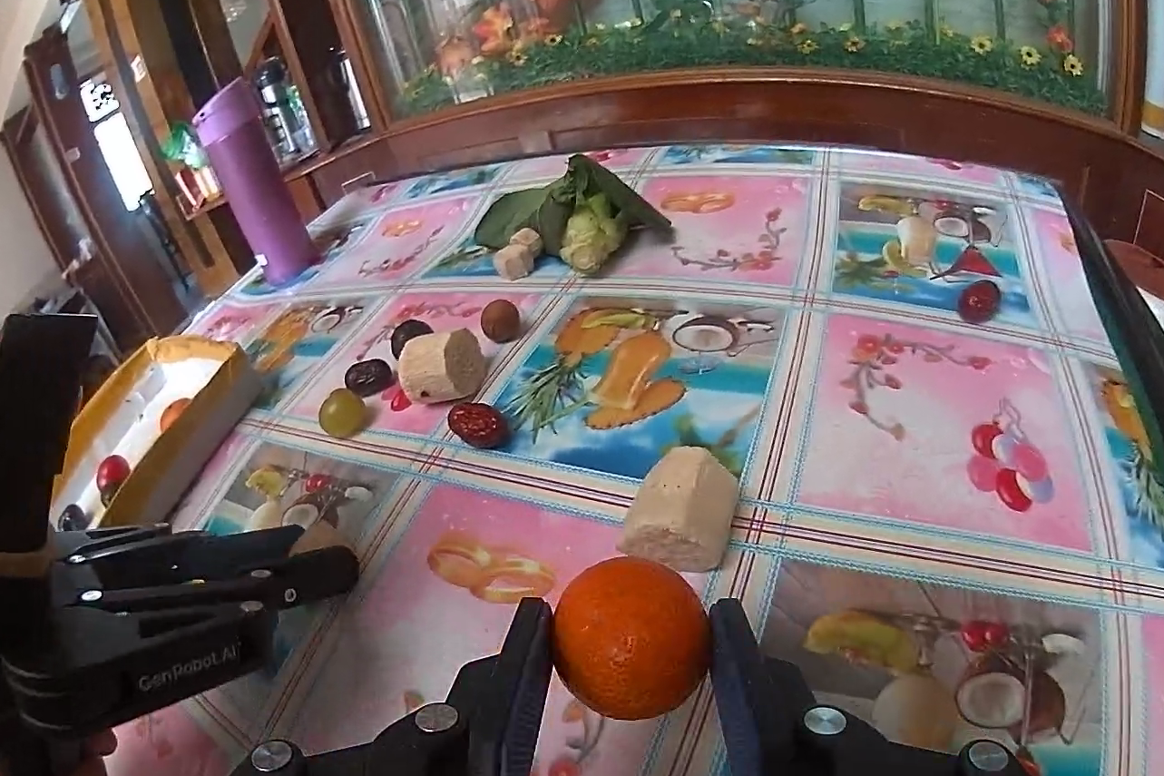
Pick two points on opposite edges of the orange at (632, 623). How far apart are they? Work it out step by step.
Real size ≈ 3.5 cm
Edge pixels: (632, 555), (632, 721)
Apparent size = 721 − 555 = 166 px
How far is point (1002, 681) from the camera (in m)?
0.134
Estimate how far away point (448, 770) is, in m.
0.070
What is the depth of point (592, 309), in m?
0.304
